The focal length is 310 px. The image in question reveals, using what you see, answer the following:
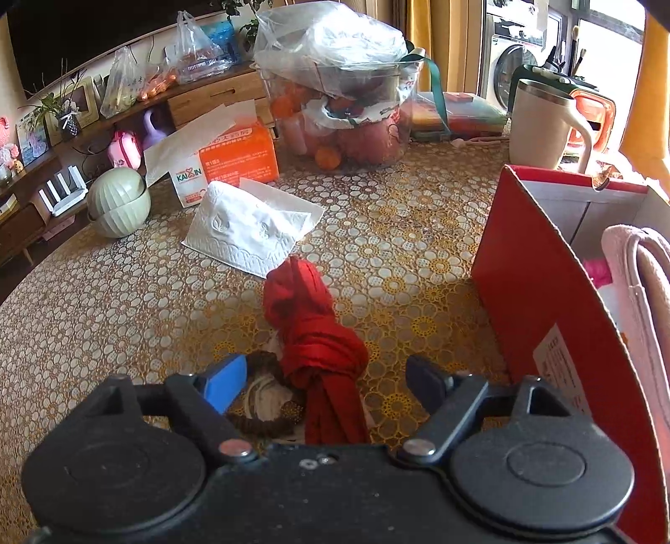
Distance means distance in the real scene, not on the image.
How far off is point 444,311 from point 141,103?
148.2cm

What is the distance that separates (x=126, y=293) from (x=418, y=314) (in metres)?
0.275

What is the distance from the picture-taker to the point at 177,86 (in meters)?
1.100

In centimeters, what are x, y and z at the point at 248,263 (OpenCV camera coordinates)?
(-7.4, -1.9, 27.7)

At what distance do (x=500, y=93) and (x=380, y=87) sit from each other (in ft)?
5.468

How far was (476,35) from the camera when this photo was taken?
1.001 m

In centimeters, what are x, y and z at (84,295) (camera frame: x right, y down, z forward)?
(-27.7, 1.2, 27.4)

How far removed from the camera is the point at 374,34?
0.282 m

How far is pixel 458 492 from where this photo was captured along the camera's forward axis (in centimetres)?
4.6

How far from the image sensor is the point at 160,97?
1.027 meters

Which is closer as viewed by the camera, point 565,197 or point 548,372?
point 548,372

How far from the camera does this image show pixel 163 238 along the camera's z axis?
31.9 centimetres

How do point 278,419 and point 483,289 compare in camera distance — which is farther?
point 483,289

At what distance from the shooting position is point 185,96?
3.477 feet

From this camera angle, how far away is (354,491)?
0.161 ft

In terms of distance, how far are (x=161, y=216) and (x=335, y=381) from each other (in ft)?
1.056

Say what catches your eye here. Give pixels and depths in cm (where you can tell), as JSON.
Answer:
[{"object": "green lidded bowl", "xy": [119, 201], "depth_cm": 28.8}, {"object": "white embossed tissue", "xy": [251, 230], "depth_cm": 29.1}, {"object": "knotted red cloth", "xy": [306, 318], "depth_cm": 17.9}, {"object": "brown braided ring", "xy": [260, 423]}, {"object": "flower-patterned tablecloth", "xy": [126, 318], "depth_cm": 24.7}, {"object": "orange tissue pack", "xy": [235, 157], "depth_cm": 32.3}]

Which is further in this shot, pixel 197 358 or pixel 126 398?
pixel 197 358
